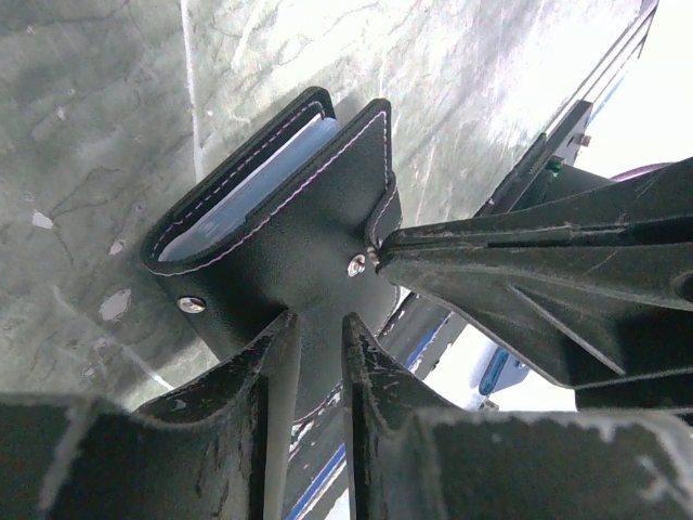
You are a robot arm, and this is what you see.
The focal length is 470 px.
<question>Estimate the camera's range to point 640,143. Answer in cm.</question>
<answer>It's about 59.3 cm away.</answer>
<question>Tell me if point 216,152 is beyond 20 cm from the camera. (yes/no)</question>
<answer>No</answer>
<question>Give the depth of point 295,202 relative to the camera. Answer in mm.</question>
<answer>117 mm, roughly.</answer>
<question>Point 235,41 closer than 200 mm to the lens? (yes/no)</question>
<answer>Yes</answer>
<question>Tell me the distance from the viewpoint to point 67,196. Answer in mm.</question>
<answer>About 91 mm from the camera.</answer>
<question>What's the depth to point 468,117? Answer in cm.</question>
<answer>Estimated at 22.8 cm.</answer>
